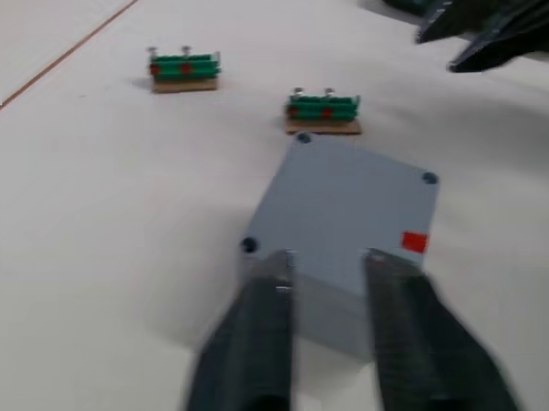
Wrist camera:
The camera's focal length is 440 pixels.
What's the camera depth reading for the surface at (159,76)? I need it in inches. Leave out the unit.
11.5

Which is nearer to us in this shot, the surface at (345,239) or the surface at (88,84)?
surface at (345,239)

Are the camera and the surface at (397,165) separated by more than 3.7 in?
yep

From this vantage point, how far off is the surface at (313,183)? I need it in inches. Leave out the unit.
7.3

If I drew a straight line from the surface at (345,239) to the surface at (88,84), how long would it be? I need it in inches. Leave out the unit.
9.0

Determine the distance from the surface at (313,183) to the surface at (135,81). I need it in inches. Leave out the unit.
7.3

